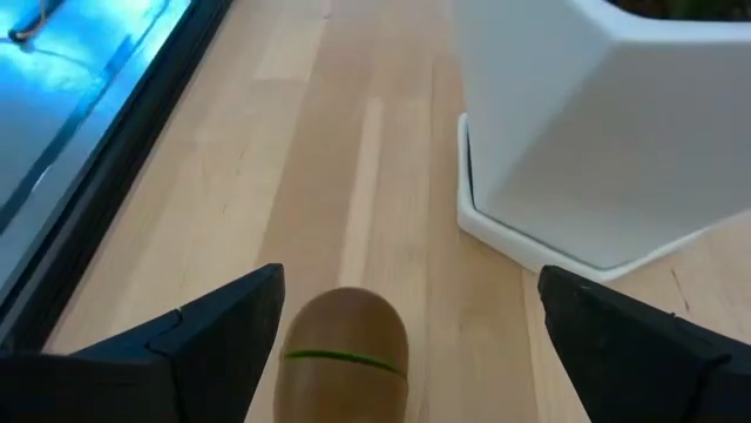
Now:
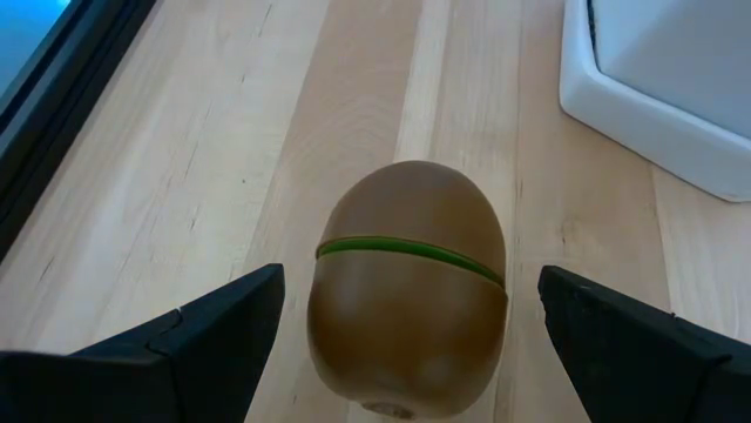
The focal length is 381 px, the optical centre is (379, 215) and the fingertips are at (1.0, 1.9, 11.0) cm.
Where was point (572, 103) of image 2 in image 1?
[464, 225]
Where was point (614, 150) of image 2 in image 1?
[497, 258]
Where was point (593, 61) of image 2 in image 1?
[470, 201]
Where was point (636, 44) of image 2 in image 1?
[491, 196]
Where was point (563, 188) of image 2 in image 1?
[461, 288]
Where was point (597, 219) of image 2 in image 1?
[484, 311]
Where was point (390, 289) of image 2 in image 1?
[327, 380]
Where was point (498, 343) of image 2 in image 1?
[401, 420]
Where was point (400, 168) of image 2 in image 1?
[337, 293]
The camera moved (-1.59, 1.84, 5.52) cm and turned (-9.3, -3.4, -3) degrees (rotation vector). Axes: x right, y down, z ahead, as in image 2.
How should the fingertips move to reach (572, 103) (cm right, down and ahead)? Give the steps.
Match in image 1: (464, 225)
Lens distortion: small
With the camera's turn undone = (464, 225) rotated by (9.3, 3.4, 3) degrees = (490, 168)
Shift in x = 490 - 572 = -82 px
Pixels from centre = 490 - 379 = 111 px
Depth = (focal length * move right - pixels from centre * move ahead) / shift = (381 * (-1.59) - 111 * 5.52) / (-82) = (-605.79 - 612.72) / (-82) = -1218.51 / (-82) = 14.9 cm
Right of the camera = (x - centre x) * depth / focal length = (572 - 379) * 14.9 / 381 = 7.5 cm
Down from the camera = (y - centre y) * depth / focal length = (103 - 215) * 14.9 / 381 = -4.4 cm
From the fingertips = (right, down, depth) - fingertips = (7.5, -4.4, 14.9) - (1.0, 1.9, 11.0) = (6.5, -6.3, 3.9) cm
If I closed now, would that point be between the fingertips? no
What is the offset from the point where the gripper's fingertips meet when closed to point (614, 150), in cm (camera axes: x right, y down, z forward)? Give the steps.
Match in image 1: (497, 258)
Lens distortion: small
With the camera's turn undone = (497, 258) rotated by (9.3, 3.4, 3) degrees = (521, 203)
Shift in x = 521 - 614 = -93 px
Pixels from centre = 521 - 379 = 142 px
Depth = (focal length * move right - pixels from centre * move ahead) / shift = (381 * (-1.59) - 142 * 5.52) / (-93) = (-605.79 - 783.84) / (-93) = -1389.63 / (-93) = 14.9 cm
Right of the camera = (x - centre x) * depth / focal length = (614 - 379) * 14.9 / 381 = 9.2 cm
Down from the camera = (y - centre y) * depth / focal length = (150 - 215) * 14.9 / 381 = -2.5 cm
From the fingertips = (right, down, depth) - fingertips = (9.2, -2.5, 14.9) - (1.0, 1.9, 11.0) = (8.2, -4.4, 3.9) cm
If I closed now, would that point be between the fingertips? no
